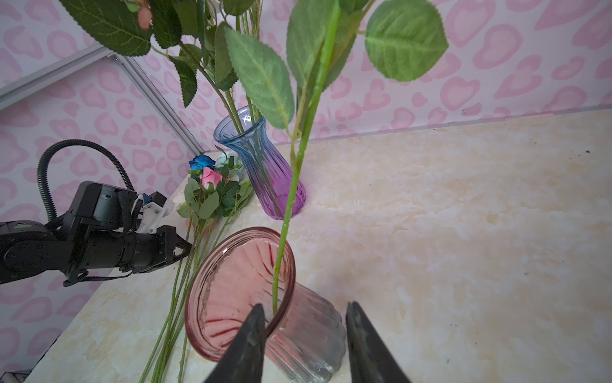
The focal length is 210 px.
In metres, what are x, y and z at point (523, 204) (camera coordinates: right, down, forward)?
(0.350, 0.018, 0.341)

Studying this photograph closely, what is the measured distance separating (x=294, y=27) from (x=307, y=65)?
0.016 meters

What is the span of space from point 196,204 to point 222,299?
0.409 m

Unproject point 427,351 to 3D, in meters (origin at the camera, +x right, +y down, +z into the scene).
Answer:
(0.157, 0.189, 0.271)

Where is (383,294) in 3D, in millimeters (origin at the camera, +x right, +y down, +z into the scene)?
(122, 147, 329)

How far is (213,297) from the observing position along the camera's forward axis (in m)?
0.194

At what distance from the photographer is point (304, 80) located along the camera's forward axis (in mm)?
113

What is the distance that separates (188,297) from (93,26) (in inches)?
7.80

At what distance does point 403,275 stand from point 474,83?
1.380 feet

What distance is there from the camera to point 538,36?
38.1cm

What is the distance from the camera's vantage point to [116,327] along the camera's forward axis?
463 millimetres

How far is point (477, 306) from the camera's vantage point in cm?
28.2

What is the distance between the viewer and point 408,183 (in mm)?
441

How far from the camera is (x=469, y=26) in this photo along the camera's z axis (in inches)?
15.75

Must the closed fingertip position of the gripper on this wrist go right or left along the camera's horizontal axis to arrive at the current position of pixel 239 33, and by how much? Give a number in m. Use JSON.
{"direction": "left", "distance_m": 0.031}

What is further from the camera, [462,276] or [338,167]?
[338,167]

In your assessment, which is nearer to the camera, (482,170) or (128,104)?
(482,170)

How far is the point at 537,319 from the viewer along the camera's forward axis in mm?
256

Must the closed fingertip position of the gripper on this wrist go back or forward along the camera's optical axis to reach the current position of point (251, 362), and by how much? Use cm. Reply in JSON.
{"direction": "back", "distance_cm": 1.9}

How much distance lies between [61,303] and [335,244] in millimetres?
747

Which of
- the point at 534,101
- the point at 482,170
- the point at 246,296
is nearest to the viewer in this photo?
the point at 246,296

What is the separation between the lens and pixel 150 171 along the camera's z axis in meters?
0.764

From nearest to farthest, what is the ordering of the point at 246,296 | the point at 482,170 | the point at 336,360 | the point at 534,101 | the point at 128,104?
1. the point at 246,296
2. the point at 336,360
3. the point at 482,170
4. the point at 534,101
5. the point at 128,104

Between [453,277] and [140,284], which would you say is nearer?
[453,277]

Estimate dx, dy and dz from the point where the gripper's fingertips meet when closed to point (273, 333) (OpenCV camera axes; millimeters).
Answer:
(-20, 37, 48)

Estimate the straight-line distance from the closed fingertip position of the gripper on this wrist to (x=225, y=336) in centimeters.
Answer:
11.2

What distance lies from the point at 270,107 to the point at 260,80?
0.046 ft
